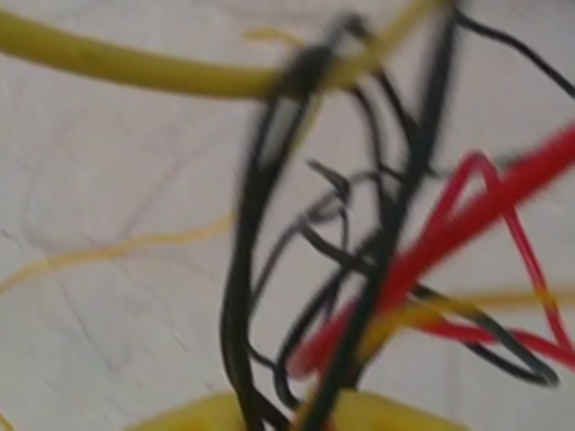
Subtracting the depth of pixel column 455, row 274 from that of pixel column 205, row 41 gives 0.08 m.
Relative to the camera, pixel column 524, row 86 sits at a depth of 0.25 m.
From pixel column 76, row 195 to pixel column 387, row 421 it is 0.24 m.
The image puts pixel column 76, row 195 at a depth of 0.31 m.
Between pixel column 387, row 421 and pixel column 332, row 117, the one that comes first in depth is pixel column 387, row 421.
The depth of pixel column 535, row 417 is 0.21 m.
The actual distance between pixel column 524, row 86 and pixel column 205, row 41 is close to 0.13 m.
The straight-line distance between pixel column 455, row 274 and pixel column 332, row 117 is 0.07 m.
